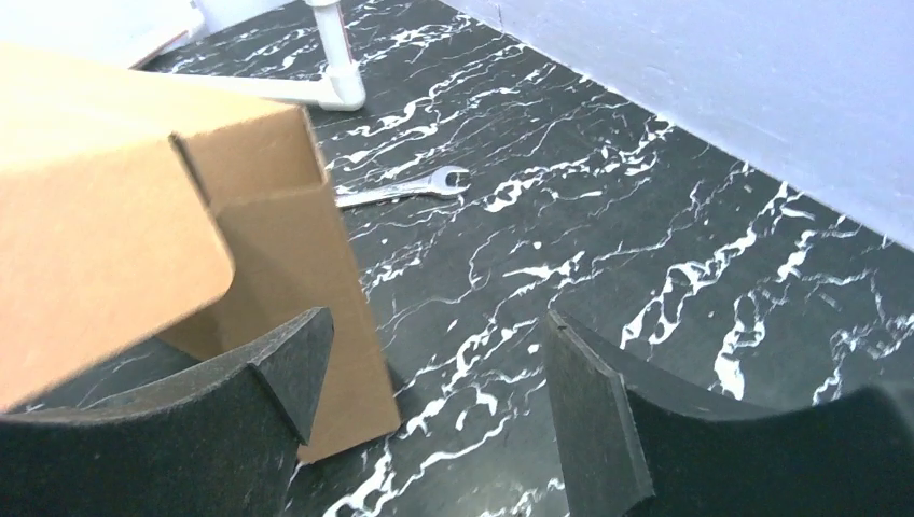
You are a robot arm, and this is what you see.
**Question:** How far to the left or right of where the gripper is pointing is the box seen at (169, 151) (metres)? Reply in plain English.
**Answer:** Compared with the fingertips, the box seen at (169, 151) sits off to the side by 0.087 metres to the left.

**Question:** what sideways move puts the gripper in line with the silver open-ended spanner seen at (429, 185) (metres)? Reply in plain English.
**Answer:** The TCP must translate sideways to align with the silver open-ended spanner seen at (429, 185), by 0.014 metres to the left.

**Question:** Along the gripper's pointing direction, would the silver open-ended spanner seen at (429, 185) lie beyond a 0.3 metres advance? Reply YES or NO.
**Answer:** NO.

**Question:** How much more must the gripper move forward for its fingers to be level with the box seen at (169, 151) (metres)? Reply in plain English.
**Answer:** Ignoring sideways offset, the box seen at (169, 151) is ahead of the fingertips along the gripper's axis by 0.046 metres.

